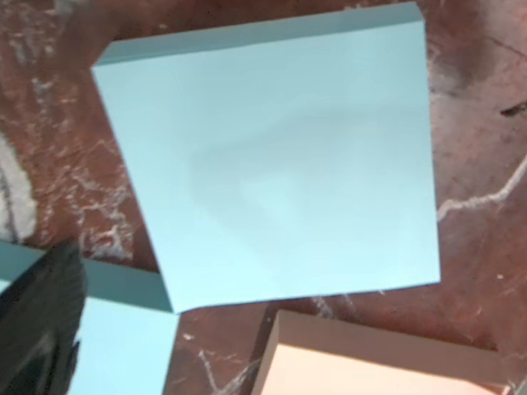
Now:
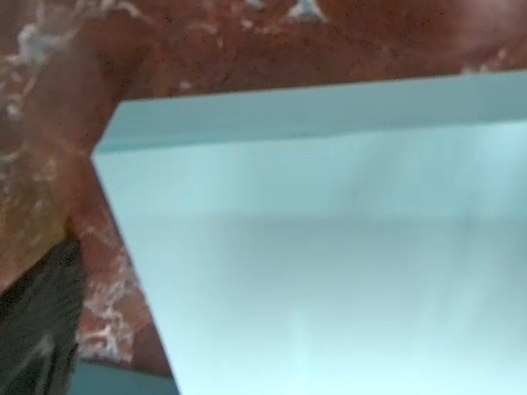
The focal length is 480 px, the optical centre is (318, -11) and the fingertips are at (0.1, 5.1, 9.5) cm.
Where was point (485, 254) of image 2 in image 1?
[358, 139]
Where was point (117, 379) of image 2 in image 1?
[121, 272]
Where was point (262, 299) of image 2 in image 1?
[218, 172]
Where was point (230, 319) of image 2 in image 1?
[195, 198]
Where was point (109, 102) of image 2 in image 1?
[111, 40]
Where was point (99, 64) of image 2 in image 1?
[106, 13]
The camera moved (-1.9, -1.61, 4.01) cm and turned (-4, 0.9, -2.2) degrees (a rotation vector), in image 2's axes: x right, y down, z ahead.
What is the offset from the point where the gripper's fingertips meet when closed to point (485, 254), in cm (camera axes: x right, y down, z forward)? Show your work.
Match in image 1: (358, 139)
Lens distortion: small
Corrected for the turn = (358, 139) rotated by (4, -0.9, 2.2) degrees = (345, 104)
Shift in y = 104 − 254 = -150 px
Pixels from centre = 104 − (-11) = 115 px
Depth = (focal length × move down − pixels from centre × move ahead) / shift = (480 × (-1.61) − 115 × 4.01) / (-150) = (-772.8 − 461.15) / (-150) = -1233.95 / (-150) = 8.2 cm
Right of the camera ≈ 2.9 cm
Down from the camera ≈ 4.2 cm
From the fingertips = (right, down, depth) − fingertips = (2.9, 4.2, 8.2) − (0.1, 5.1, 9.5) = (2.8, -0.9, -1.3) cm
Between the fingers? maybe
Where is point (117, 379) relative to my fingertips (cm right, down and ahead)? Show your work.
Match in image 1: (121, 272)
Lens distortion: small
Corrected for the turn = (121, 272) rotated by (4, -0.9, 2.2) degrees = (110, 223)
Shift in y = 223 − 379 = -156 px
Pixels from centre = 223 − (-11) = 234 px
Depth = (focal length × move down − pixels from centre × move ahead) / shift = (480 × (-1.61) − 234 × 4.01) / (-156) = (-772.8 − 938.34) / (-156) = -1711.14 / (-156) = 11.0 cm
Right of the camera ≈ -4.6 cm
Down from the camera ≈ 8.3 cm
From the fingertips = (right, down, depth) − fingertips = (-4.6, 8.3, 11.0) − (0.1, 5.1, 9.5) = (-4.7, 3.2, 1.5) cm
Between the fingers? no
